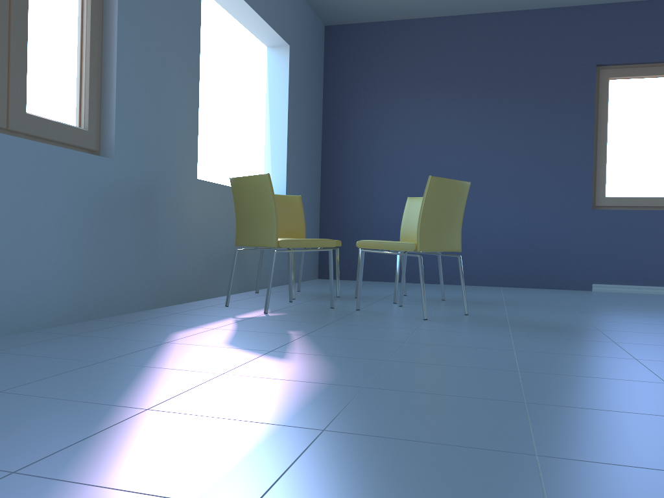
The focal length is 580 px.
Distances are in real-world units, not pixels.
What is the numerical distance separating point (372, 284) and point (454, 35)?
8.01ft

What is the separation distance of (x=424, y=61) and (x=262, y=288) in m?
2.71

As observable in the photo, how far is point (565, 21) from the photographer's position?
5.07m

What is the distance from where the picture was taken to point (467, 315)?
302cm

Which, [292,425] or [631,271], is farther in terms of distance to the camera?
[631,271]

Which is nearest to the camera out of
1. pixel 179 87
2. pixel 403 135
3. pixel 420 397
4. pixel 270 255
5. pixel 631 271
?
pixel 420 397

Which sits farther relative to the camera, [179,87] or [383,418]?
[179,87]

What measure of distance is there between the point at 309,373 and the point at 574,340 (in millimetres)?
1233

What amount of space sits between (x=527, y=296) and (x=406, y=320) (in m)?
1.92

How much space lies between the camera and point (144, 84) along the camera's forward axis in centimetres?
281

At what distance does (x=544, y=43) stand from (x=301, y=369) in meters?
4.57

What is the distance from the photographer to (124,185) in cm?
268

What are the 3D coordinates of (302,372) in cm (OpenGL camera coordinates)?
(-8, -34, -160)

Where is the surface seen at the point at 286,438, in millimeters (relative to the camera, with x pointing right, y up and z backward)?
(-83, -349, -1058)

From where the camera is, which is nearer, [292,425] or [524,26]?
[292,425]

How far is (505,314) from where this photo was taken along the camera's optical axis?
3121mm

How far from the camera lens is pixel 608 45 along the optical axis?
16.3ft

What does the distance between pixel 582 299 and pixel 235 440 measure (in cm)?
372

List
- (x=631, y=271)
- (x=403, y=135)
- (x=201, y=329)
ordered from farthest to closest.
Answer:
1. (x=403, y=135)
2. (x=631, y=271)
3. (x=201, y=329)

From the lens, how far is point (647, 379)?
162cm

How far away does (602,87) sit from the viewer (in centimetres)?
503

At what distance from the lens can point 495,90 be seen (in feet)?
17.2

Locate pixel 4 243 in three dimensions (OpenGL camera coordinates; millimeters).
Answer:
(-1154, 19, -2029)
